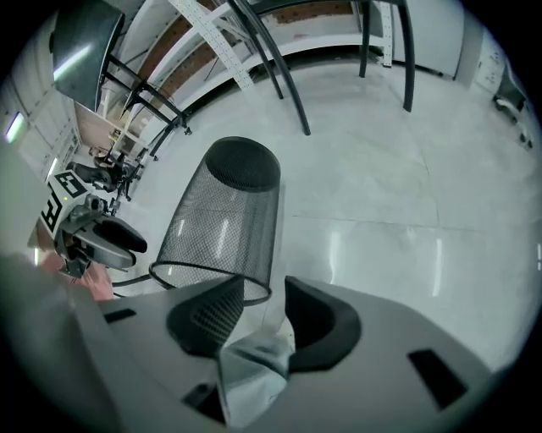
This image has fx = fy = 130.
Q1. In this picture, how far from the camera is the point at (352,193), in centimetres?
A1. 27.3 cm

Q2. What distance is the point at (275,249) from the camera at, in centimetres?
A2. 31.7 cm

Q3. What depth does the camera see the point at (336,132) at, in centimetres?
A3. 33.0 cm

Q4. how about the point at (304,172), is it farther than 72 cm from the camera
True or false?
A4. False

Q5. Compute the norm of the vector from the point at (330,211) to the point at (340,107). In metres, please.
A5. 0.414 m

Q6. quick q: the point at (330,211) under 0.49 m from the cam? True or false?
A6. True

